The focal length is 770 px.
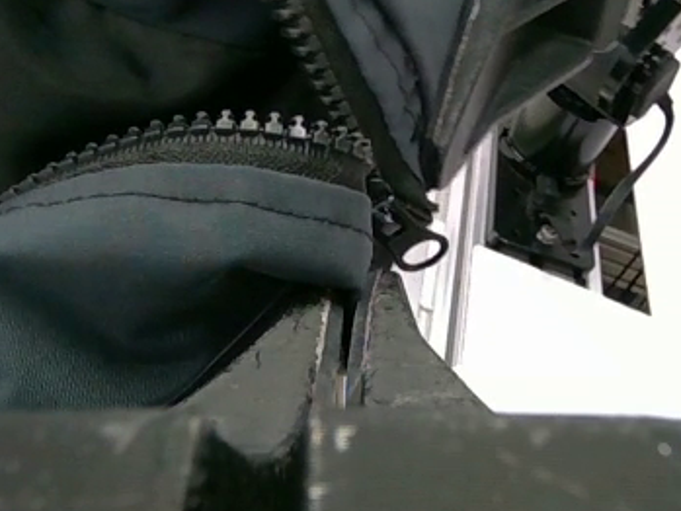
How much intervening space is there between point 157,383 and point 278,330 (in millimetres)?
27

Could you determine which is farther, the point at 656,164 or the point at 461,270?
the point at 656,164

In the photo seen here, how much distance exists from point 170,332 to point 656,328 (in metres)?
0.407

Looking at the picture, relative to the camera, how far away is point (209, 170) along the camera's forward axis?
11.8cm

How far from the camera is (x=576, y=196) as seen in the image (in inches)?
20.42

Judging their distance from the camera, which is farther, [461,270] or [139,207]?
[461,270]

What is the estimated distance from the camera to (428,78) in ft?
0.445

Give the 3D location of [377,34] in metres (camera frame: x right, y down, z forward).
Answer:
(0.006, -0.036, 0.121)

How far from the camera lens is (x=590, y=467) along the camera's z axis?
0.033 m

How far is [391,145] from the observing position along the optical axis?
131mm

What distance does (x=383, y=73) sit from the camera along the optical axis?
124 millimetres

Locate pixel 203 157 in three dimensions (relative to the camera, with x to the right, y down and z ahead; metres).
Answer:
(-0.022, -0.016, 0.123)

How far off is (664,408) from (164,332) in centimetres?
36.9

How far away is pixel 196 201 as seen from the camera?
0.117 meters

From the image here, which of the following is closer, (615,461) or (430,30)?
(615,461)

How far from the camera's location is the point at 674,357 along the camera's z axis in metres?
0.450

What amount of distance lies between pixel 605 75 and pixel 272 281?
358mm

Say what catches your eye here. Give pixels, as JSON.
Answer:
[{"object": "zipper slider", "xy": [408, 240]}]
